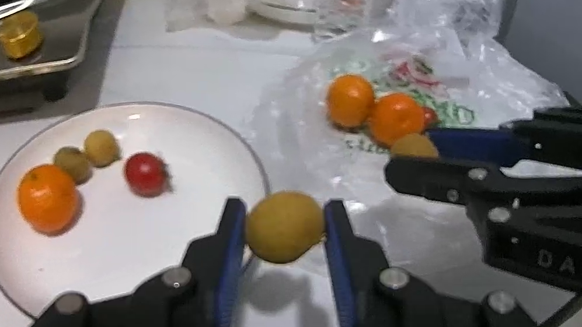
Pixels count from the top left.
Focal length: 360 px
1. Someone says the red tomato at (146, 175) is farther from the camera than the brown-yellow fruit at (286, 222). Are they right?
Yes
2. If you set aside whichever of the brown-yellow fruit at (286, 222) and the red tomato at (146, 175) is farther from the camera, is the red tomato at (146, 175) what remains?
No
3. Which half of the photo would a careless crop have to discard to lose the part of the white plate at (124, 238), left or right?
Left
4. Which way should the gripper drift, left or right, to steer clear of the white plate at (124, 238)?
Right
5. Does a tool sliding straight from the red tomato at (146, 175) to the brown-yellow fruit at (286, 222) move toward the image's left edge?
No
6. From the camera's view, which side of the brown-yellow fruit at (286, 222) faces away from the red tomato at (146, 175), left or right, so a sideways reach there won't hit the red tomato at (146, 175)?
Right
